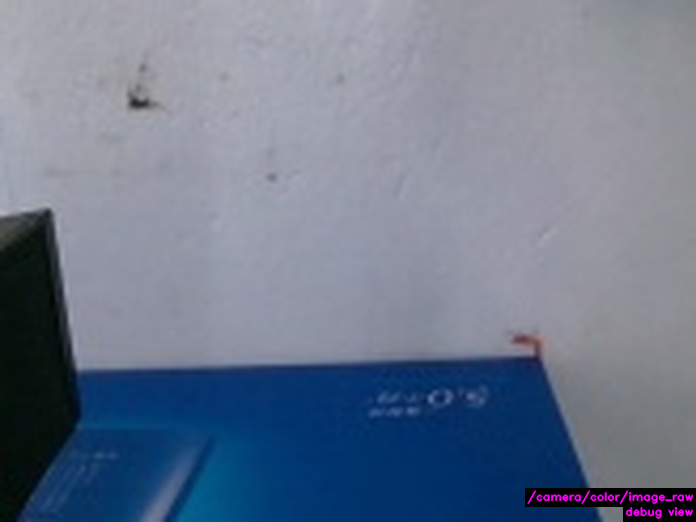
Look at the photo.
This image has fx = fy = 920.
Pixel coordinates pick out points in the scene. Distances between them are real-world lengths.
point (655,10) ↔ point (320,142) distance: 101 millimeters
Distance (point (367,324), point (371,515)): 85 millimeters
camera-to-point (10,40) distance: 259 millimeters
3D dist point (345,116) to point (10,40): 95 millimeters
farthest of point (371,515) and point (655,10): point (655,10)
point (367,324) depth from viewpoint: 278 millimeters
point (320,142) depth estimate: 263 millimeters
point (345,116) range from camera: 261 millimeters
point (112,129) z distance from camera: 265 millimeters
